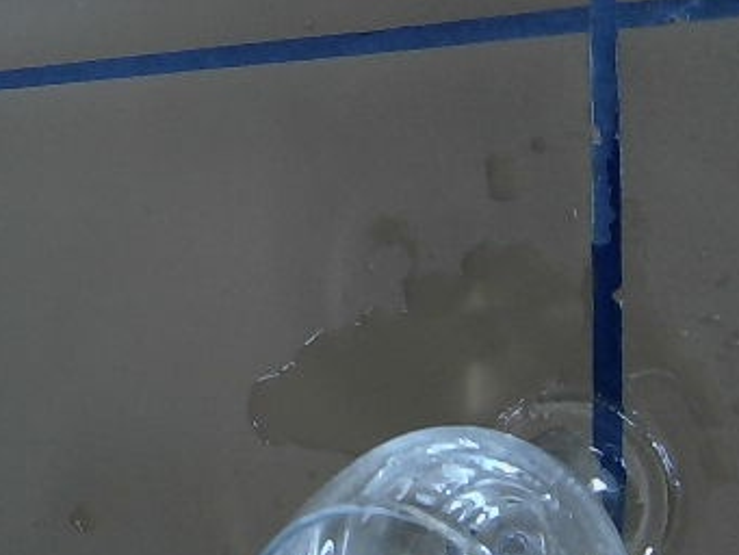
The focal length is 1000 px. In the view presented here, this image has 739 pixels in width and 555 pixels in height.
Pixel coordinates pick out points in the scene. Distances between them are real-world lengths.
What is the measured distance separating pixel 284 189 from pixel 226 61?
0.065 metres

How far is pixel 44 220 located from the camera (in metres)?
0.467

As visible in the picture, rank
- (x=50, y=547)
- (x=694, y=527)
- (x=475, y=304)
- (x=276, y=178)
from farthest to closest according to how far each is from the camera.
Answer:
(x=50, y=547), (x=276, y=178), (x=475, y=304), (x=694, y=527)

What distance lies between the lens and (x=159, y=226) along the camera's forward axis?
44.3 centimetres

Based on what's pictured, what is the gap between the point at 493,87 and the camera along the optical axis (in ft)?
1.280

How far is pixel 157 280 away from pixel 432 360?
131 mm

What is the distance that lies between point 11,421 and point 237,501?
125 millimetres

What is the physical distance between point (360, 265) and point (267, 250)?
0.043 m

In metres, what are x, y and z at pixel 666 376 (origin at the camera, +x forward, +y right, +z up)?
(0.366, 0.103, -0.034)

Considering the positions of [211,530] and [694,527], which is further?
[211,530]

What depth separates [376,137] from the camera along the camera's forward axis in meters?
0.406

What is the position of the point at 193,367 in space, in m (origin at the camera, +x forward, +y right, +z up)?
(0.435, -0.076, -0.039)

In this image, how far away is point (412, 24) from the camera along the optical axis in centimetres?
40.2

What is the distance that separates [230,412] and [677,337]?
0.181m

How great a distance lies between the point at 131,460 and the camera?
0.445 meters

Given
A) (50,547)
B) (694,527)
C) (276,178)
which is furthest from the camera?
(50,547)

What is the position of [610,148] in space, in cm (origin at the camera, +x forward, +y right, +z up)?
(37.4, 8.7, 4.7)

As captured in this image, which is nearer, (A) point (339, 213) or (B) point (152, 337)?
(A) point (339, 213)

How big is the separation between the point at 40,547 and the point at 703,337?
0.304 metres

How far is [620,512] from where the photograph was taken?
37.0 centimetres

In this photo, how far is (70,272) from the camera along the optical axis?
1.509 ft

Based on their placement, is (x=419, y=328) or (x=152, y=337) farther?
(x=152, y=337)

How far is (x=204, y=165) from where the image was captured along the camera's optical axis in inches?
17.12
